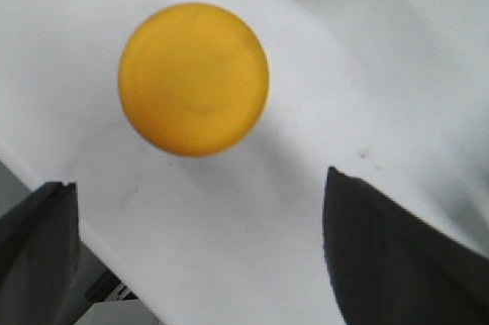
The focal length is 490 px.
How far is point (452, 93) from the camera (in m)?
0.205
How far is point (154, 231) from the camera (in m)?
0.201
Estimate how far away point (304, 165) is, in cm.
20.4
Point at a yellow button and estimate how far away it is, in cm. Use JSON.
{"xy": [193, 70], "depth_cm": 12.2}
